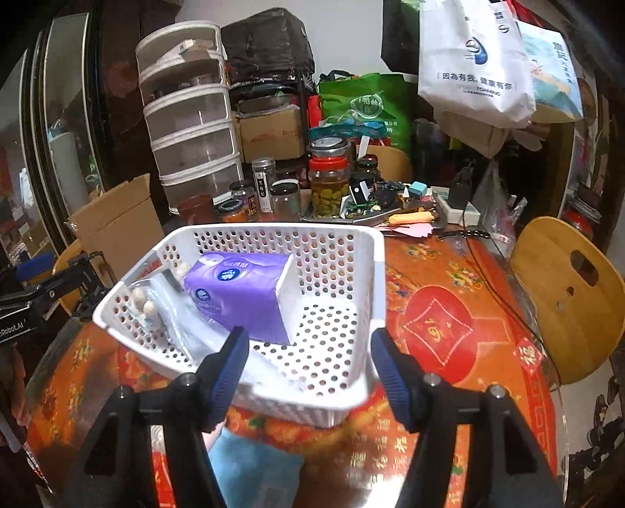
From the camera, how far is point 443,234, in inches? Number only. 19
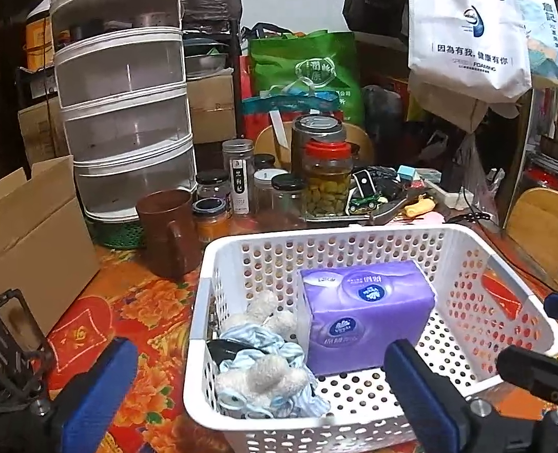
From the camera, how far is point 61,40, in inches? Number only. 15
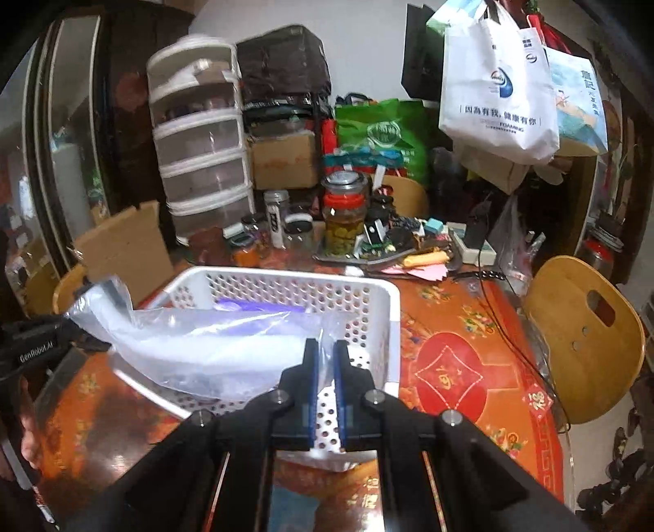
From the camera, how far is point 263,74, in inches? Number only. 28
